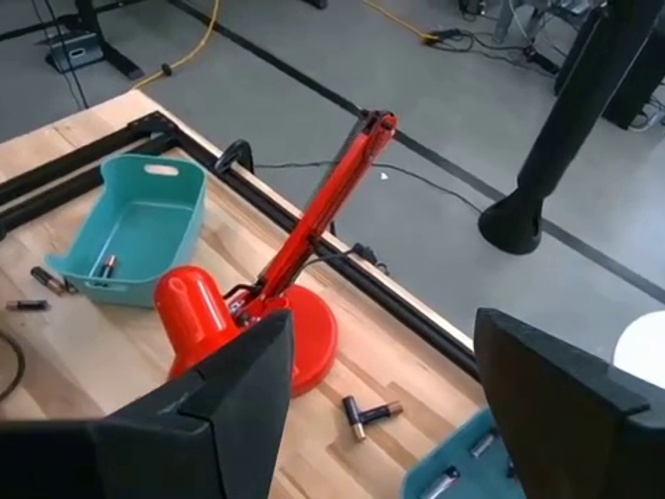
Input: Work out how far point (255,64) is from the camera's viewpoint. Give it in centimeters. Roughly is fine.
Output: 264
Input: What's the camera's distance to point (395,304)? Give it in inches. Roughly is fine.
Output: 24
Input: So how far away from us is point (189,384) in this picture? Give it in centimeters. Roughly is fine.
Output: 7
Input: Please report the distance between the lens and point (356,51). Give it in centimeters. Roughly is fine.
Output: 283
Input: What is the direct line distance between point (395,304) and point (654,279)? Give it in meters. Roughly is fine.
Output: 1.82
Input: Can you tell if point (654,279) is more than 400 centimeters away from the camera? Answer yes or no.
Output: no
